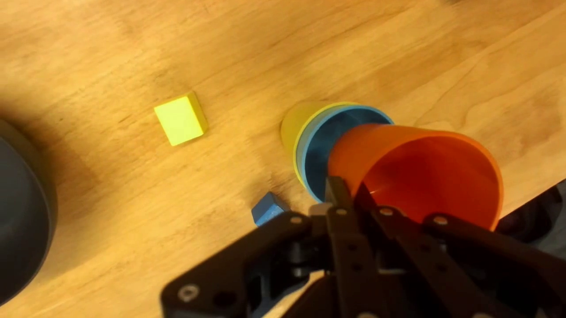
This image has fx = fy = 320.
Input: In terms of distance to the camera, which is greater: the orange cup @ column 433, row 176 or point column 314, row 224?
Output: The orange cup @ column 433, row 176
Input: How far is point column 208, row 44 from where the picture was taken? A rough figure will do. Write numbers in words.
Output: Twenty-eight centimetres
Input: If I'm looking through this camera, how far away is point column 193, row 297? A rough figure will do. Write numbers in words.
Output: Eight centimetres
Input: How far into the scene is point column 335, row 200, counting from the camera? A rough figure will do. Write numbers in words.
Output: Fourteen centimetres
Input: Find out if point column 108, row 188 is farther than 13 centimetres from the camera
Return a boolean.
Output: True
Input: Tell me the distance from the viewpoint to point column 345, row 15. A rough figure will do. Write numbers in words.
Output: Thirty centimetres
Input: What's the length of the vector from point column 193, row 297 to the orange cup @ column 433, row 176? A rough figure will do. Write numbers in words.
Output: Seventeen centimetres
